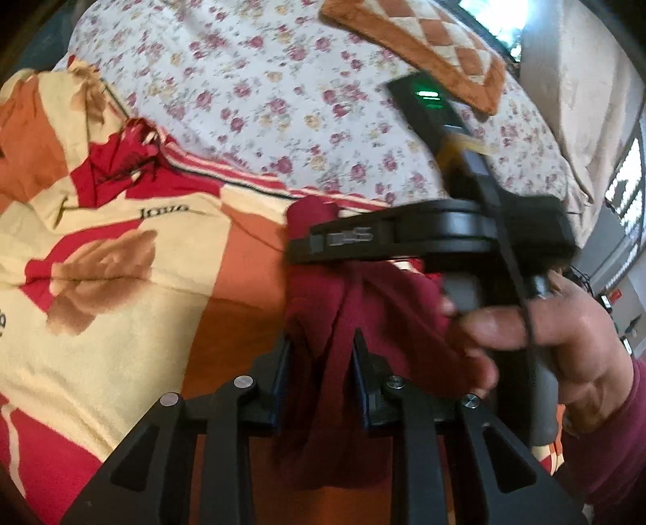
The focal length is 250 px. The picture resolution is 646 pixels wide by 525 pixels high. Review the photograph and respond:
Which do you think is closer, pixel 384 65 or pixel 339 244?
pixel 339 244

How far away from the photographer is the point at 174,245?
18.1 cm

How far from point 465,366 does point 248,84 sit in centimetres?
41.1

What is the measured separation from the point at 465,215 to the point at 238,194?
0.277 meters

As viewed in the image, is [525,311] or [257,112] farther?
[257,112]

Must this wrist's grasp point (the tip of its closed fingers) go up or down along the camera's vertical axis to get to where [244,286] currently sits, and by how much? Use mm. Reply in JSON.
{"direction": "up", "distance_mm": 23}

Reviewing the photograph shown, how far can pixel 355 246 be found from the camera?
0.099m

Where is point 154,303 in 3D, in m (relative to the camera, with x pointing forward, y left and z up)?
(0.137, 0.113, -0.022)

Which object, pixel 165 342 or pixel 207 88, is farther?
pixel 207 88

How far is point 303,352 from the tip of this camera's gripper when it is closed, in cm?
2.1

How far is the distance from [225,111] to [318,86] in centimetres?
14.3

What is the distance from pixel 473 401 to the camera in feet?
0.199

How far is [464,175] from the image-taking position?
0.262ft

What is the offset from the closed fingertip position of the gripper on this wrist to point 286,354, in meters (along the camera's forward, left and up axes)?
(-0.034, 0.015, 0.001)

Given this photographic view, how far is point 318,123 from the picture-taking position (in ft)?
1.041

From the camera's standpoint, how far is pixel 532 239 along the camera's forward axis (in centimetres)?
6.3

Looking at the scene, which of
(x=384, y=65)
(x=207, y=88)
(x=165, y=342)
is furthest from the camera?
(x=384, y=65)

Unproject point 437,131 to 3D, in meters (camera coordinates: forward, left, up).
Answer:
(0.086, -0.048, 0.059)

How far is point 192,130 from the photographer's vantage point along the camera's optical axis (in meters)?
0.272

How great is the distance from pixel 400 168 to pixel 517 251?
1.130 ft

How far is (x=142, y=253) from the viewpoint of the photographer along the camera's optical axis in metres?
0.155

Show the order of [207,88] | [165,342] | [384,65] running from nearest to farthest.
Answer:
[165,342] → [207,88] → [384,65]

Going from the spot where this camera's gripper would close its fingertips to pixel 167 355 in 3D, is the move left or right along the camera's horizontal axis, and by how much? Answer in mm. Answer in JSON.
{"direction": "left", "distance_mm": 93}

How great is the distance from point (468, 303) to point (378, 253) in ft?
0.185

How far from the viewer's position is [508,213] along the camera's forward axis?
0.069m

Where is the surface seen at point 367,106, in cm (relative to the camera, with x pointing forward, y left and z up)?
(32.2, -6.8, 25.7)

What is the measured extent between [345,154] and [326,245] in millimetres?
282
